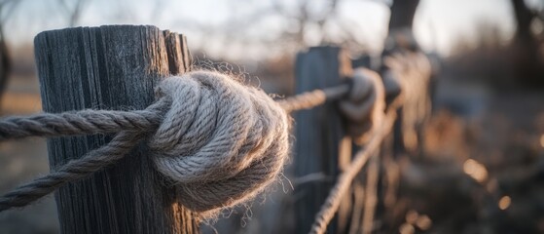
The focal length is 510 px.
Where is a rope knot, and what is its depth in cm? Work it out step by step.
Pixel: (218, 139)
Edges: (173, 77), (256, 192)
Apparent size = √((256 − 173)² + (192 − 77)²) = 142 px
Physical size ≈ 11.0 cm
Distance from the camera = focal length × physical size ÷ apparent size = 510 × 11.0 ÷ 142 = 39.5 cm
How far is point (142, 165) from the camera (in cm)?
40.8
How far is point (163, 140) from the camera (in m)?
0.386
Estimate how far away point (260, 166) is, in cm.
42.3
